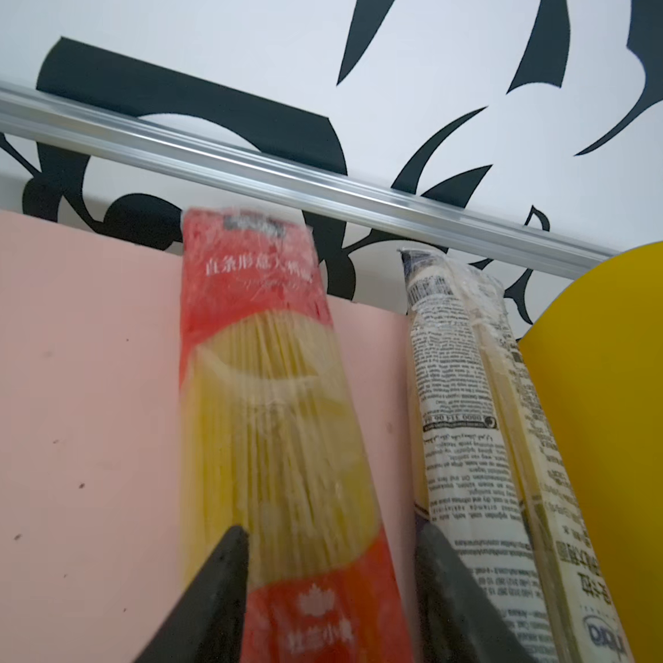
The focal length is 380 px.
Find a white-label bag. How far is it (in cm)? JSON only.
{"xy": [458, 421], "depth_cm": 18.2}
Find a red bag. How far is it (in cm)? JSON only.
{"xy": [274, 421], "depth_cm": 15.3}
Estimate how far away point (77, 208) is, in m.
0.42
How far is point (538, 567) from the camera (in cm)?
14.4
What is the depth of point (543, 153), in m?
0.36
